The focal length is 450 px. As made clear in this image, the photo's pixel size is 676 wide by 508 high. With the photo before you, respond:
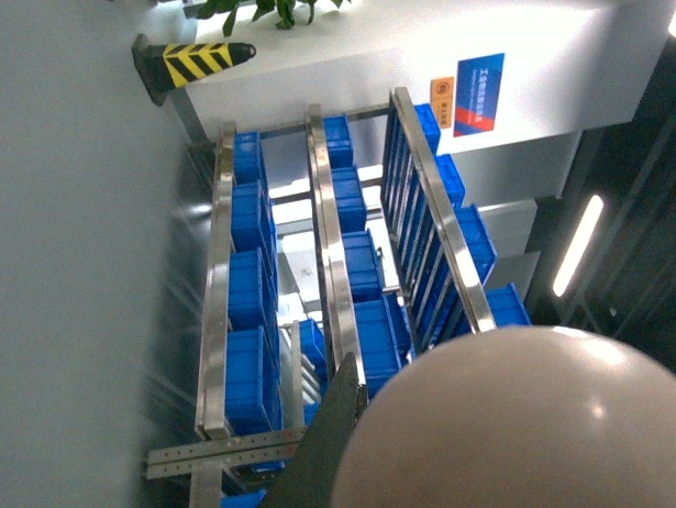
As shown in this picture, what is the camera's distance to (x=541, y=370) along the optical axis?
3.22 inches

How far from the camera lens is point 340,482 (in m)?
0.085

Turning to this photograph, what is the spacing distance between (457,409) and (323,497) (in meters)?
0.031

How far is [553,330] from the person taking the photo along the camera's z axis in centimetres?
9.3

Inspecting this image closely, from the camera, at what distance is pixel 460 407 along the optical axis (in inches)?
3.19

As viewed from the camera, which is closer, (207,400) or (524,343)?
(524,343)

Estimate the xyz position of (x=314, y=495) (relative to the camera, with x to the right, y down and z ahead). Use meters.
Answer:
(-0.004, 0.047, 0.085)

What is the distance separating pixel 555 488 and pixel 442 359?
3.3 cm

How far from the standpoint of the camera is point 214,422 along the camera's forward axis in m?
1.677

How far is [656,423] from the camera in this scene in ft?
0.234

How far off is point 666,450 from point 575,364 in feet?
0.061

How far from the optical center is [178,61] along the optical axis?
2.548 m

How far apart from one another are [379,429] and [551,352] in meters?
0.037

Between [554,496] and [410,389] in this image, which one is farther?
[410,389]

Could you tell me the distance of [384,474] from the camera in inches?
3.09

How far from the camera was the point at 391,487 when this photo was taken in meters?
0.076

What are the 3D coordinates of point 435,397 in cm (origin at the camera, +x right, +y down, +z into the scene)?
(1.9, 2.8, 8.6)

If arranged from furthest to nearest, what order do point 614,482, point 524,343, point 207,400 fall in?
point 207,400, point 524,343, point 614,482

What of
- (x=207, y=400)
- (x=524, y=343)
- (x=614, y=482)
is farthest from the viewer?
(x=207, y=400)

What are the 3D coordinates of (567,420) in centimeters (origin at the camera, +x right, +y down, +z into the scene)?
(3.9, 2.8, 7.3)

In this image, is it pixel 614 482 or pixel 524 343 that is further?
pixel 524 343
